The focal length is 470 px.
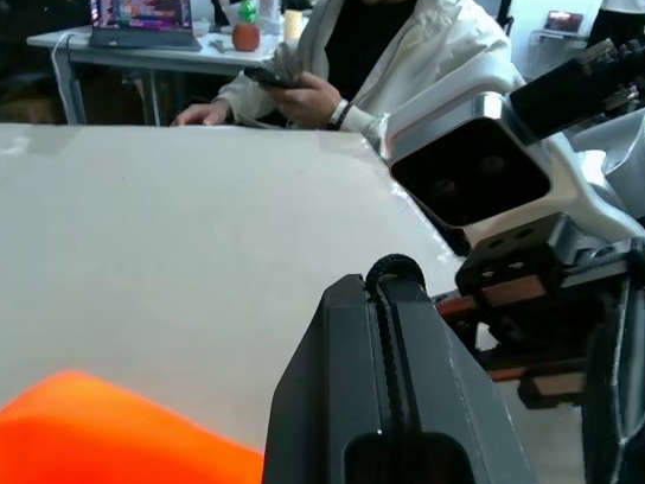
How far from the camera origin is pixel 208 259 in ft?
1.140

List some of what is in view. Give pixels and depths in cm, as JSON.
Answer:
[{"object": "seated person", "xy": [381, 51], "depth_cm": 92.0}]

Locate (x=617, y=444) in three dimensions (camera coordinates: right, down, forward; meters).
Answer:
(0.058, 0.040, 0.090)

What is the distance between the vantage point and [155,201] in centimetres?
42.6

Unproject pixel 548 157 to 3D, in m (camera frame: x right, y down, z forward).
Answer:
(0.071, -0.027, 0.147)

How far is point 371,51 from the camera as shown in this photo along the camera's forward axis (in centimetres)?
93.1

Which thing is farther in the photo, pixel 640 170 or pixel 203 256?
pixel 203 256

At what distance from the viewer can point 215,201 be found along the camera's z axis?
17.12 inches

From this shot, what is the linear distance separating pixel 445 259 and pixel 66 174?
1.205 feet

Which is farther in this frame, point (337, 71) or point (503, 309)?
point (337, 71)

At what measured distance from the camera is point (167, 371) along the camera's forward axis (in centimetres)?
24.8

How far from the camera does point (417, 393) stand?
2.42 inches

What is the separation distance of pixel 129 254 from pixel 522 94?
0.964ft

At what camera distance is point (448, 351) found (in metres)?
0.069

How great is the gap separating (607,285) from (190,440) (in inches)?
5.73

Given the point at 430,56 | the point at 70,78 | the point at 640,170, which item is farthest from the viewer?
the point at 70,78

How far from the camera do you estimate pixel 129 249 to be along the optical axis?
349mm

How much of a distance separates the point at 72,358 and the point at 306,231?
20.7cm
